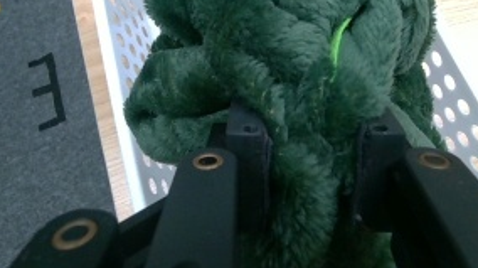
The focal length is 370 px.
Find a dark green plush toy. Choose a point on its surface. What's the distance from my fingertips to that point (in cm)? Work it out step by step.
Where the fingertips would meet: pixel (294, 107), depth ≈ 11.4 cm
Dark green plush toy: pixel (293, 19), depth ≈ 7.6 cm
Ahead = object depth - fingertip depth = 7.6 - 11.4 = -3.8 cm
Right of the fingertips ≈ -0.3 cm
Down from the fingertips ≈ -2.1 cm
Total distance = √(ahead² + right² + down²) = √((-3.8)² + (-0.3)² + (-2.1)²) = 4.4 cm
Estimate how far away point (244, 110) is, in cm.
8.5
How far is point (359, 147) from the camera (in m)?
0.079
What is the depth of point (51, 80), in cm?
93.8
